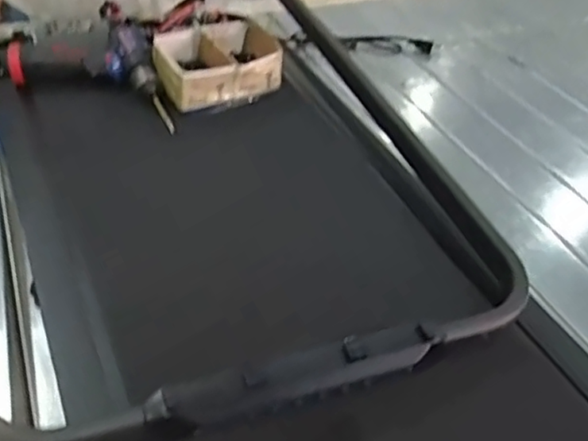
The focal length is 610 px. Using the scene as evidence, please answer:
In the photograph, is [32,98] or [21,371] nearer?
[21,371]

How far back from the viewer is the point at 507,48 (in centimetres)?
133.7

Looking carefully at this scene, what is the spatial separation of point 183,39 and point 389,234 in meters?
0.451

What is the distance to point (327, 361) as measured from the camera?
54.0 cm

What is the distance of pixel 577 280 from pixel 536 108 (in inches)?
18.31

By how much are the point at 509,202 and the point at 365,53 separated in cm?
52.1

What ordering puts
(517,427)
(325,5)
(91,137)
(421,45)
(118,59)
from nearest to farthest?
1. (517,427)
2. (91,137)
3. (118,59)
4. (421,45)
5. (325,5)

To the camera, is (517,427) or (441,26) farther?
(441,26)

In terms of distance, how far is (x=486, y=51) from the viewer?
4.404ft

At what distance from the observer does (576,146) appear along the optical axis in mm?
1061

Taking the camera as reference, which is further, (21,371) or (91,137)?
(91,137)

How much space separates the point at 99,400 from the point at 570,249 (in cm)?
64.0

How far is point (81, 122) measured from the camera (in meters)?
0.817

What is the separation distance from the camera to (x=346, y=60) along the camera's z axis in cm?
94.1

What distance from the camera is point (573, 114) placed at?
3.614 ft

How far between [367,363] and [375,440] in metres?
0.066

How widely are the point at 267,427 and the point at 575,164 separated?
30.25 inches

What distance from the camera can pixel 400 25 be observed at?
1.429 m

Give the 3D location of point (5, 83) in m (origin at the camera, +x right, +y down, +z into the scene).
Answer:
(-0.438, -0.209, 0.907)

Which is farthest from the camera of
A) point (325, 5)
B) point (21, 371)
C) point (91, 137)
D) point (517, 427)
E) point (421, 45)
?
point (325, 5)

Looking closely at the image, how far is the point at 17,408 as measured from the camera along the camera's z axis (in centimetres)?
60.1

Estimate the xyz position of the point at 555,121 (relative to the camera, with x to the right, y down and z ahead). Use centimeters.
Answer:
(46.4, -17.5, 110.4)

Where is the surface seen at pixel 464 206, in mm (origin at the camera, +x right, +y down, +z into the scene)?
(199, -16, 721)
